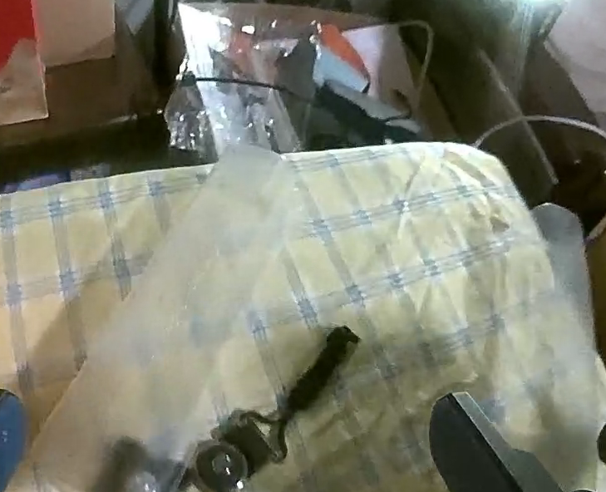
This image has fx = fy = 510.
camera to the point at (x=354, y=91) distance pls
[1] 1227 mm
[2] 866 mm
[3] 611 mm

[3]

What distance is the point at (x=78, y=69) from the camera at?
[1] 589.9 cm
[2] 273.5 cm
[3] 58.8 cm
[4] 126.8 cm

[3]

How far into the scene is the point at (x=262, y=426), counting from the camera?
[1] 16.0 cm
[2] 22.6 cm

[2]

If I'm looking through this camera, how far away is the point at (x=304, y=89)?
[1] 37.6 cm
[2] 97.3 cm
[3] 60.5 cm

[3]

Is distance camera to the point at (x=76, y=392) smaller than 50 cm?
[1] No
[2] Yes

[2]

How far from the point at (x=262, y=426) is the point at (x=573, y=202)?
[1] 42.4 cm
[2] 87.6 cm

[1]

